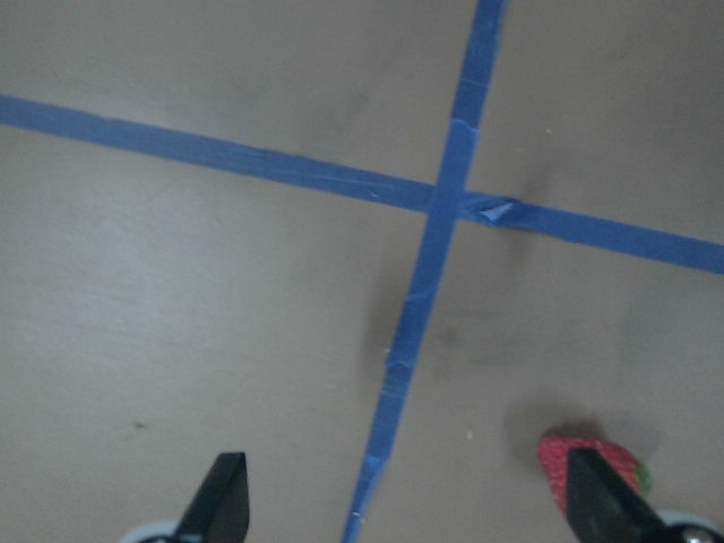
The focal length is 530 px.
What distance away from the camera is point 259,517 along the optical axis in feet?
0.69

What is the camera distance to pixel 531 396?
19.5cm

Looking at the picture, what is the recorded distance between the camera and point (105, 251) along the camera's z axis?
18.8 centimetres

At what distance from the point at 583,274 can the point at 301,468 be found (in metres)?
0.13

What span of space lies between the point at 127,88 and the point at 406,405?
14.8 centimetres

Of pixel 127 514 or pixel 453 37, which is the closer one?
pixel 453 37

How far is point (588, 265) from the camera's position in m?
0.18

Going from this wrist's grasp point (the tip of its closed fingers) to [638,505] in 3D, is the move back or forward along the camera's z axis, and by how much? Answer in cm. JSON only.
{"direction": "back", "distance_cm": 4.7}

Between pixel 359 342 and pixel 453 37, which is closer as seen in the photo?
pixel 453 37

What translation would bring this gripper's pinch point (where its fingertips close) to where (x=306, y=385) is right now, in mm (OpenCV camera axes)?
(-34, -16, 37)

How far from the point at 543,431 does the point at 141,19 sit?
201 mm

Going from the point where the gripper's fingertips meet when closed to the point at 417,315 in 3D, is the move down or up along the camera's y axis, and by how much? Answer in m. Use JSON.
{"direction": "up", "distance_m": 0.043}

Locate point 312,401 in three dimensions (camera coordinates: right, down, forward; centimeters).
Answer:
(-1.9, 4.8, 19.8)

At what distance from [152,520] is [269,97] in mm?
173

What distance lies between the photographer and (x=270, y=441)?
7.99 inches

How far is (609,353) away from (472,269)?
2.33 inches

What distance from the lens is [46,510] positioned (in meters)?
0.21

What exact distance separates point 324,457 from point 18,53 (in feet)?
0.58

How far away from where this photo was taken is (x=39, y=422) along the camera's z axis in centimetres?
20.5

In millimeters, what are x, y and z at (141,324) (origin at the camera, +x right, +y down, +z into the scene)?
(-82, 19, 194)

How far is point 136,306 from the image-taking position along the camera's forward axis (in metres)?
0.19

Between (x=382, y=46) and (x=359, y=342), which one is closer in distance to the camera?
(x=382, y=46)

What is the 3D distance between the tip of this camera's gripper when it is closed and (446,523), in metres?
0.07

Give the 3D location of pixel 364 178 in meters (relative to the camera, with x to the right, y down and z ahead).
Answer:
(0.000, -0.032, 0.179)

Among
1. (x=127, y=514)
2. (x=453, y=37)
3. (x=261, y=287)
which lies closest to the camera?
(x=453, y=37)

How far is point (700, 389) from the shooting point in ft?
0.63

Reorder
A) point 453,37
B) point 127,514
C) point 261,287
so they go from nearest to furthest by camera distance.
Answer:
point 453,37 < point 261,287 < point 127,514
